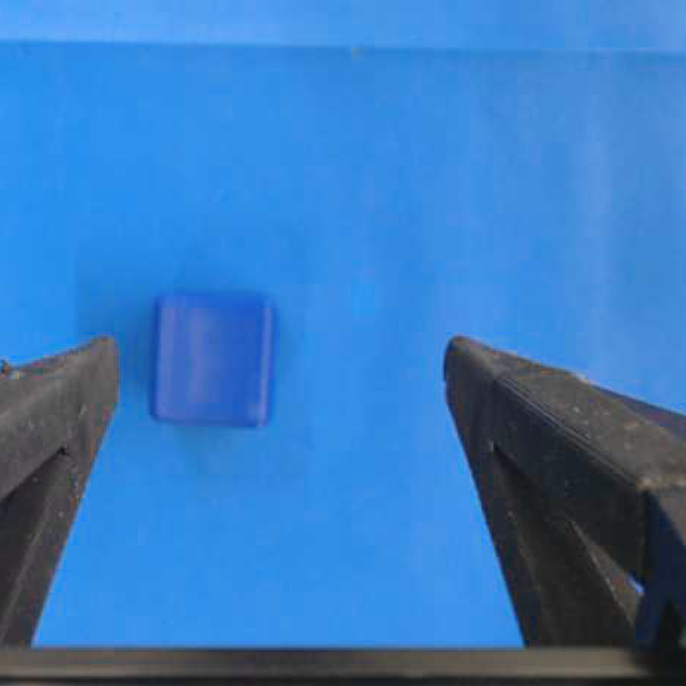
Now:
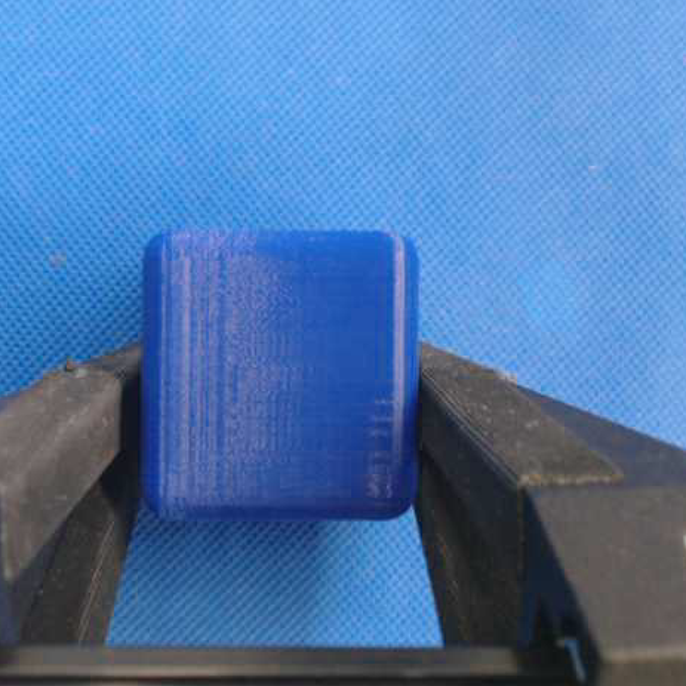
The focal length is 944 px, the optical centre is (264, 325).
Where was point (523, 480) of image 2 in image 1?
on the gripper
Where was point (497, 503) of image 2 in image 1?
on the gripper
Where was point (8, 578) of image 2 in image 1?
on the gripper
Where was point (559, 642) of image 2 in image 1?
on the gripper
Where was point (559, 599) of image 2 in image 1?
on the gripper
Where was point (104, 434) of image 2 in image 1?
on the gripper
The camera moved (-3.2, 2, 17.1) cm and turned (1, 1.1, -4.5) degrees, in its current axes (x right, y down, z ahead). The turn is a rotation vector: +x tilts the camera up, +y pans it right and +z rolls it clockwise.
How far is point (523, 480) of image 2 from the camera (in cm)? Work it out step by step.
In image 1: it moves with the camera, so can't triangulate
Depth by eye ~ 9.5 cm
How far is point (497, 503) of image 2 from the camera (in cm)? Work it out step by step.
In image 1: it moves with the camera, so can't triangulate
Depth by eye ~ 10.1 cm
